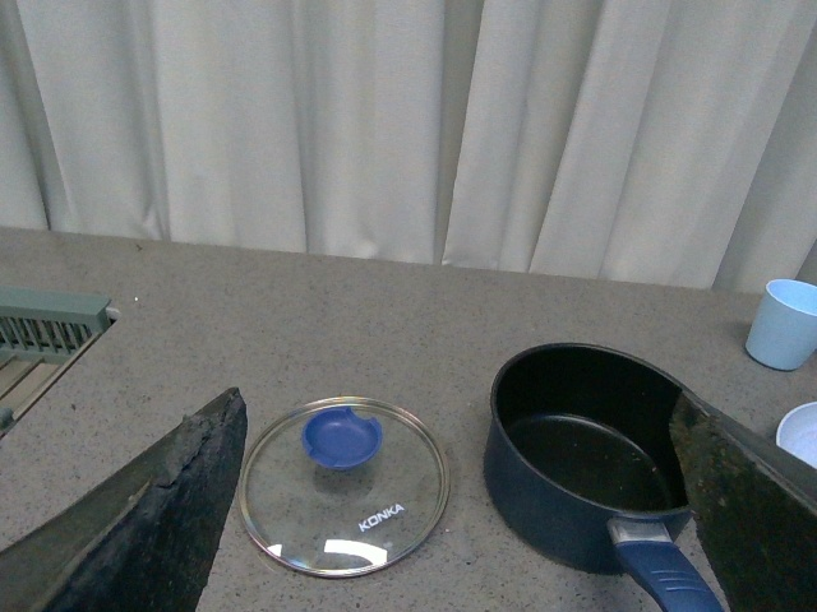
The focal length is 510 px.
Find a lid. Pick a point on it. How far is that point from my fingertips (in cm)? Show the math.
Where the fingertips would meet: at (459, 407), depth ~ 10.2 cm
Lid: at (345, 481), depth ~ 41.4 cm
Forward = object depth - fingertip depth = 41.4 - 10.2 = 31.2 cm
Right of the fingertips ~ -6.1 cm
Down from the fingertips ~ 11.7 cm
Distance = sqrt(forward**2 + right**2 + down**2) = sqrt(31.2**2 + (-6.1)**2 + 11.7**2) = 33.9 cm
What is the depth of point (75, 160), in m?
0.684
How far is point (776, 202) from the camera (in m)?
0.670
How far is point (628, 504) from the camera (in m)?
0.408
